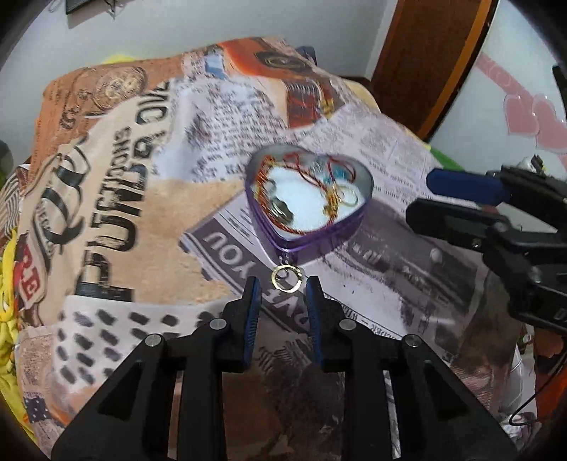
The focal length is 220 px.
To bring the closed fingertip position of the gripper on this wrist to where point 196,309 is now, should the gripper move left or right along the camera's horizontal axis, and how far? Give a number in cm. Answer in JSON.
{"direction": "left", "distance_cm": 5.2}

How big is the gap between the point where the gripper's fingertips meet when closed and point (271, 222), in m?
0.040

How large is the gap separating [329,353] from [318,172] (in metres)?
0.143

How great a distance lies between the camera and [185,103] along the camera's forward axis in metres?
0.196

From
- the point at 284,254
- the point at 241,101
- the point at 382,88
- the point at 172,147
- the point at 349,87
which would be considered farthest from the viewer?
the point at 382,88

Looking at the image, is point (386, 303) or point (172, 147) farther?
point (172, 147)

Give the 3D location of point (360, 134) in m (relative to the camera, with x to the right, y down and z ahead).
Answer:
(0.096, -0.117, 0.244)

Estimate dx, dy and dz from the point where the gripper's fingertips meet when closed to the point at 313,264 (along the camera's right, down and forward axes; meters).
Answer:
(0.021, -0.010, 0.022)

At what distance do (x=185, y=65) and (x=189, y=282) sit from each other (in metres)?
0.621

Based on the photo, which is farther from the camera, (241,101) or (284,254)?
(241,101)

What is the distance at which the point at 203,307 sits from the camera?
0.118m

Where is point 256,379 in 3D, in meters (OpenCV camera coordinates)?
(-0.014, 0.073, 0.086)

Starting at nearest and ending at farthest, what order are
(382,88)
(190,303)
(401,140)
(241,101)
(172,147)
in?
(190,303) < (172,147) < (241,101) < (401,140) < (382,88)

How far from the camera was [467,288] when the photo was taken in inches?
5.25

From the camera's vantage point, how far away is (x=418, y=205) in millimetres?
90

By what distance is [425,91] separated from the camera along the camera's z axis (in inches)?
48.19

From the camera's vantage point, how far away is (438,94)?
113.4 centimetres

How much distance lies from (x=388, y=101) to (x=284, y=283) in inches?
83.95

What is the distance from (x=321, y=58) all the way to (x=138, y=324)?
1.937 metres

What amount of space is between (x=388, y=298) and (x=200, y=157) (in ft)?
0.659

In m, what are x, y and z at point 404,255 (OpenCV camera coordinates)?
(0.096, 0.021, 0.155)

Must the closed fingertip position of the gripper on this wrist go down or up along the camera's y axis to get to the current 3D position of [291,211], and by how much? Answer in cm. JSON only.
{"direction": "up", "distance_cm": 4.7}

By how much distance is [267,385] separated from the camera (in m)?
0.085

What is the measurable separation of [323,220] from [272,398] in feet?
0.379

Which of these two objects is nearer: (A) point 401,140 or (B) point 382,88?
(A) point 401,140

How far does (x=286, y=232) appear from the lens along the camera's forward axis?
13.6 centimetres

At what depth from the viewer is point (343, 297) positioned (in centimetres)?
13.7
